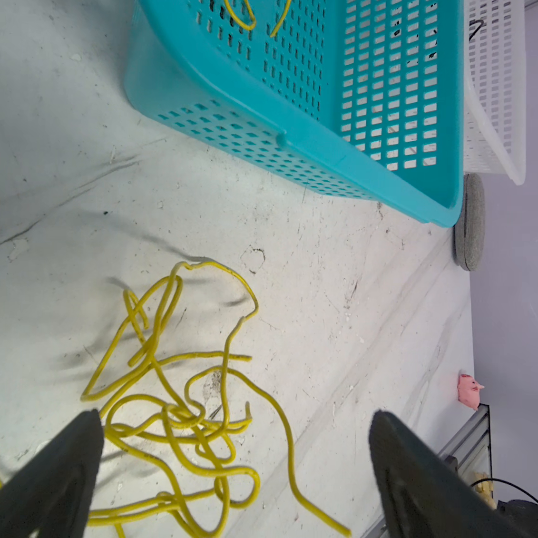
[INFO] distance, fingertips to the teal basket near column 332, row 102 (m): 0.299
